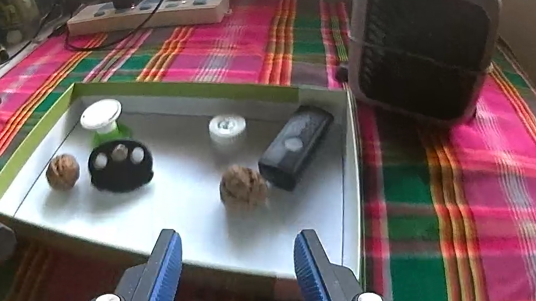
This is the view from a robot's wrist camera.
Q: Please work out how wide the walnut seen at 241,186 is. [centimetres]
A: 2.8 centimetres
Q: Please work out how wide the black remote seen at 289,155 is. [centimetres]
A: 2.7 centimetres
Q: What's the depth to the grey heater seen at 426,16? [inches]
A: 7.4 inches
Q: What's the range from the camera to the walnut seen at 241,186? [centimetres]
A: 18.9 centimetres
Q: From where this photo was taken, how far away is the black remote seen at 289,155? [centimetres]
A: 20.7 centimetres
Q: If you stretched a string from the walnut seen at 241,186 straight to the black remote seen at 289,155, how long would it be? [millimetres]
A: 40 millimetres
